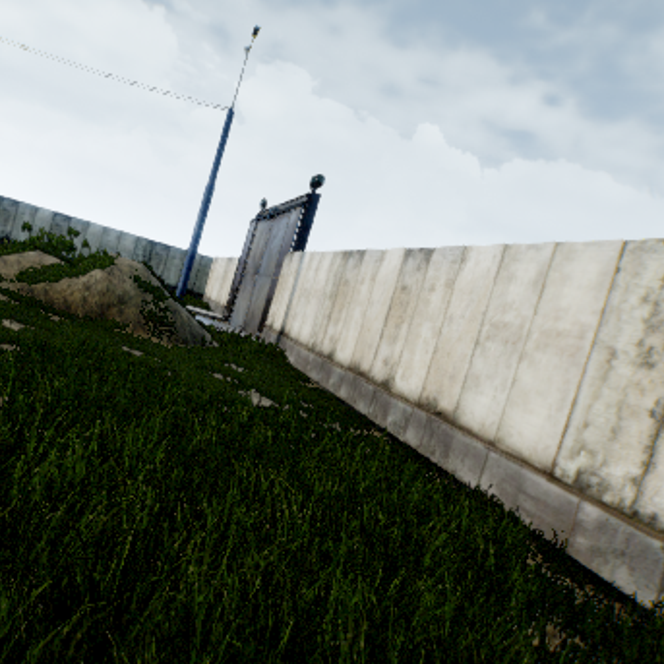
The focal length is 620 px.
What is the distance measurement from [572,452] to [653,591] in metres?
1.79

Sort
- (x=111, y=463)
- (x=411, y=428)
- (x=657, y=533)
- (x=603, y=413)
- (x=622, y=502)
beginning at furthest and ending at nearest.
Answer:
1. (x=411, y=428)
2. (x=603, y=413)
3. (x=622, y=502)
4. (x=657, y=533)
5. (x=111, y=463)

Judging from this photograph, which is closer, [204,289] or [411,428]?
[411,428]

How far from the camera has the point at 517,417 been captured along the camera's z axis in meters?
8.76

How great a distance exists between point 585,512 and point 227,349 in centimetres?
1255

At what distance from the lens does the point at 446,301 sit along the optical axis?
11.4 metres

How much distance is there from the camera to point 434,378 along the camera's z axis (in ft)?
36.3

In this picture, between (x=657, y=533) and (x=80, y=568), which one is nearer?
(x=80, y=568)

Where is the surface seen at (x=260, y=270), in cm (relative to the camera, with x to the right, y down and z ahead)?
(-349, -291, 2886)

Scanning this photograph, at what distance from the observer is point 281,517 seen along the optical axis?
4928 millimetres

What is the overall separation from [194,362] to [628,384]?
28.6 feet

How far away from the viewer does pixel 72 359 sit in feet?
31.3

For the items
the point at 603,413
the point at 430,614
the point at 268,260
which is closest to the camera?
the point at 430,614

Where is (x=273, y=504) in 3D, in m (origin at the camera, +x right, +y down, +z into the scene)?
(-0.54, 1.53, 5.49)

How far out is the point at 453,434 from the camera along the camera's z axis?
9.97 m

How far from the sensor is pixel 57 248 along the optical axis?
17752 millimetres

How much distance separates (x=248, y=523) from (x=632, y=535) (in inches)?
172

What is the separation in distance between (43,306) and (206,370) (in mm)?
4996

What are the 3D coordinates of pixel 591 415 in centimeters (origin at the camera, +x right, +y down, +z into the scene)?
(292, 96, 759)

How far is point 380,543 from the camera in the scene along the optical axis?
17.1ft

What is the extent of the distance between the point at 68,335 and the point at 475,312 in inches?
304

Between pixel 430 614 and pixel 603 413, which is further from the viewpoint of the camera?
pixel 603 413

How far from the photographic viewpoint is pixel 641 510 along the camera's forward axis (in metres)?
6.65
